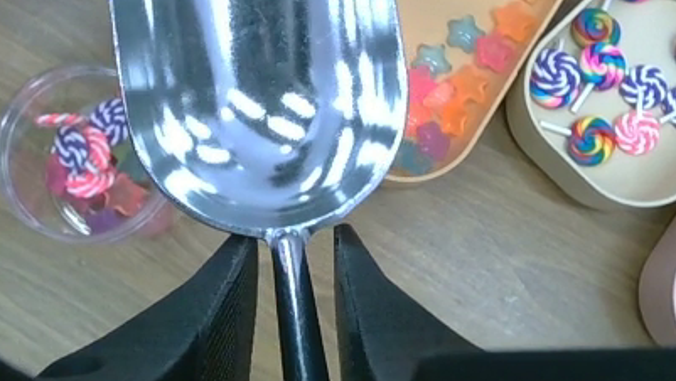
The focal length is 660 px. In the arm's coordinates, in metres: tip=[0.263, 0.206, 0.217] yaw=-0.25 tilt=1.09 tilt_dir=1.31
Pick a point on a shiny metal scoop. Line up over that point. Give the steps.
Shiny metal scoop: at (260, 61)
Going straight down, the gripper lands at: (292, 241)
Error right in the picture ≈ -0.006 m
Error up in the picture ≈ 0.037 m
Picture right, in the arm's axes = (cos(yaw), sin(yaw)) = (cos(-0.25), sin(-0.25)) = (0.969, -0.247)
Picture up, in the arm's axes = (-sin(yaw), cos(yaw)) = (0.247, 0.969)
Move = error right · picture right + error up · picture up = -0.006 · (0.969, -0.247) + 0.037 · (0.247, 0.969) = (0.003, 0.037) m
Target = tip + move = (0.263, 0.206) + (0.003, 0.037) = (0.266, 0.243) m
Distance to move = √(0.003² + 0.037²) = 0.037 m
Lined up already (within 0.02 m)? 0.037 ≥ 0.02, so no
